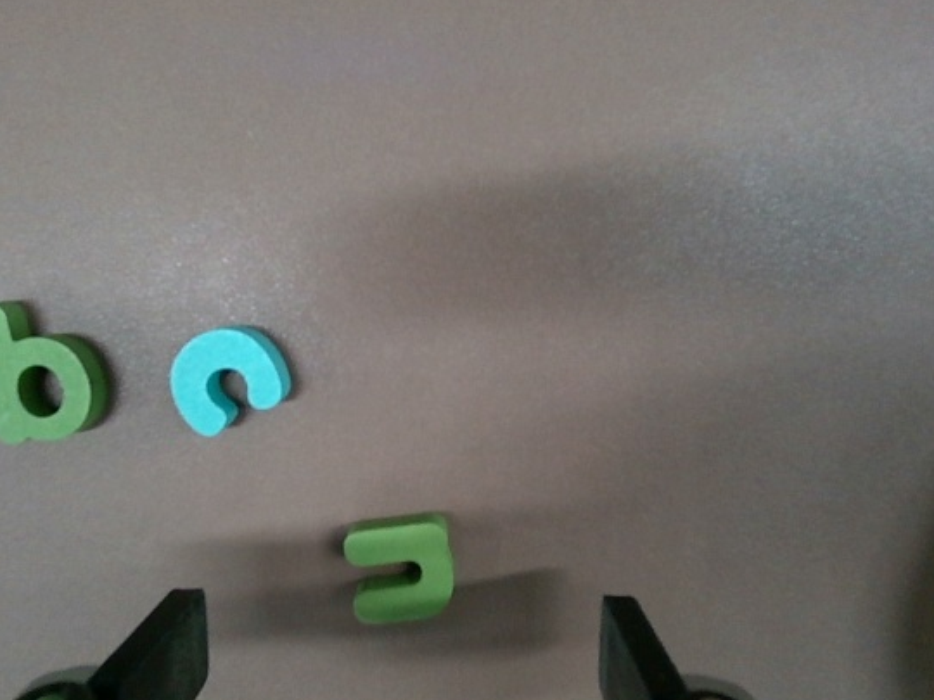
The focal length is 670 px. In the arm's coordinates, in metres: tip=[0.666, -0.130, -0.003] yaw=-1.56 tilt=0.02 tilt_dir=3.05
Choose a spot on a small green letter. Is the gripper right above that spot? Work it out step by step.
Small green letter: pixel (16, 358)
Where the gripper would land: (404, 622)
Offset right in the image ≈ -0.085 m
Offset up in the image ≈ 0.068 m
Image right, in the arm's axes = (cos(yaw), sin(yaw)) = (cos(-1.56), sin(-1.56)) = (0.011, -1.000)
Image up, in the arm's axes = (-sin(yaw), cos(yaw)) = (1.000, 0.011)
Move = offset right × image right + offset up × image up = -0.085 × (0.011, -1.000) + 0.068 × (1.000, 0.011) = (0.067, 0.086) m
Target = tip + move = (0.666, -0.130) + (0.067, 0.086) = (0.733, -0.044) m
Distance to move = √(0.067² + 0.086²) = 0.109 m
Lined up (within 0.02 m)? 0.109 ≥ 0.02, so no
